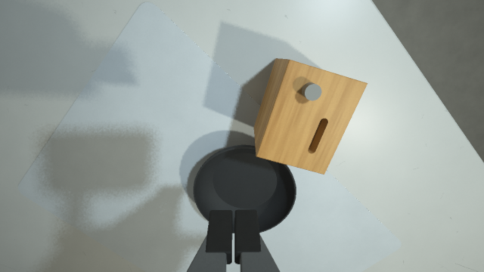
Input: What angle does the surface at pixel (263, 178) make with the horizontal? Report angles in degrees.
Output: 0
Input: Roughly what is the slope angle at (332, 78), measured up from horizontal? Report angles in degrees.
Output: 0
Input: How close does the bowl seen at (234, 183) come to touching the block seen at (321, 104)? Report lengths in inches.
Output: 0.4
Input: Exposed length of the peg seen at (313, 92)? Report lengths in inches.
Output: 0.3
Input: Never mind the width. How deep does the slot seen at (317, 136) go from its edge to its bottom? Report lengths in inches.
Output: 0.4
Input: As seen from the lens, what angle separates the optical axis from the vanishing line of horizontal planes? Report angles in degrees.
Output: 70
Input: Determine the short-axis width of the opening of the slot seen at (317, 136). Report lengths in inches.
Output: 0.2
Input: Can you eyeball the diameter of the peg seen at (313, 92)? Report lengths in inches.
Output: 0.4
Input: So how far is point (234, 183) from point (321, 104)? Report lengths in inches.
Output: 5.1
